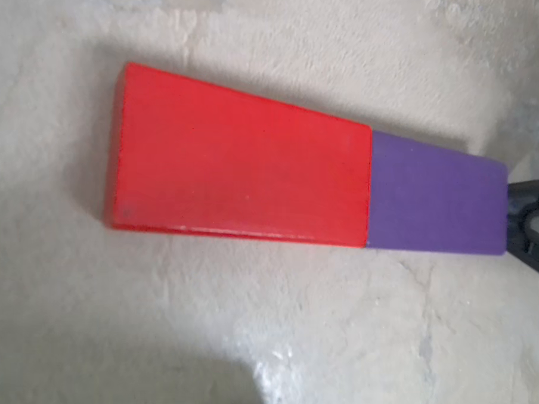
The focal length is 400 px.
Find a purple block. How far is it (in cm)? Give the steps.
Position in the image: (437, 203)
Edges: (435, 251), (441, 148)
Span in the image = √((441 - 435)² + (251 - 148)²) = 103 px
Actual span ≈ 2.8 cm
Distance from the camera = focal length · actual span / span in the image = 400 · 2.8 / 103 = 10.9 cm
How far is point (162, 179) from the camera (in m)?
0.076
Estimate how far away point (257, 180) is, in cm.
8.6
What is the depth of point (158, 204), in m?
0.076
